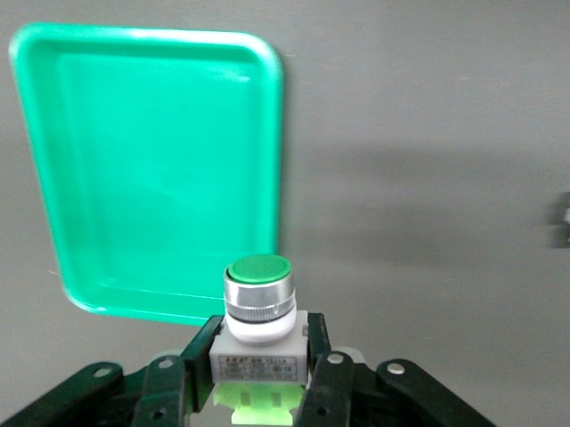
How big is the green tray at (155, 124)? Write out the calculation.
Real size: about 33.3 cm
Edges: (138, 318), (147, 29)
Apparent size = sqrt((147 - 138)^2 + (318 - 29)^2) = 289 px
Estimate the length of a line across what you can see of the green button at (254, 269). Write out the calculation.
Real size: about 2.5 cm
Edges: (228, 271), (290, 267)
Apparent size = sqrt((290 - 228)^2 + (271 - 267)^2) = 62 px
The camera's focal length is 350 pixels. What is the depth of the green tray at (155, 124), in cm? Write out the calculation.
Depth = focal length * real size / apparent size = 350 * 33.3 / 289 = 40.3 cm
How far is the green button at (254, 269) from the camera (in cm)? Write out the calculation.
Depth = focal length * real size / apparent size = 350 * 2.5 / 62 = 14.1 cm
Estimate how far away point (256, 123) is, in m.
0.360
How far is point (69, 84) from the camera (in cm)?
36.8
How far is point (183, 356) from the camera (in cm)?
12.0
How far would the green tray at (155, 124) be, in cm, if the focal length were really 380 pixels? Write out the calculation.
Depth = focal length * real size / apparent size = 380 * 33.3 / 289 = 43.8 cm
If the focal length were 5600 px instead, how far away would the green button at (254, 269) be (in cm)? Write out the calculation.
Depth = focal length * real size / apparent size = 5600 * 2.5 / 62 = 225.8 cm
